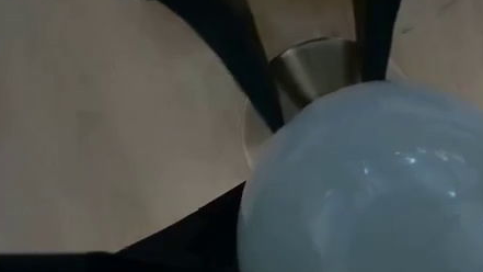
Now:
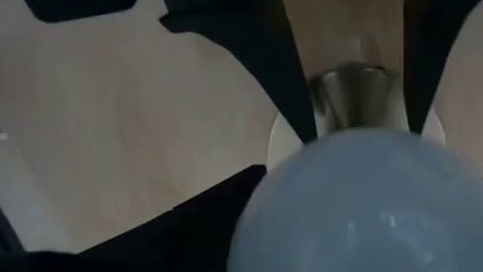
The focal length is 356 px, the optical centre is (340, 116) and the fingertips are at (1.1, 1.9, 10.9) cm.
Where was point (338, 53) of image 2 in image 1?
[296, 35]
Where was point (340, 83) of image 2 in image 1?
[299, 58]
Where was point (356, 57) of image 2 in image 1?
[313, 38]
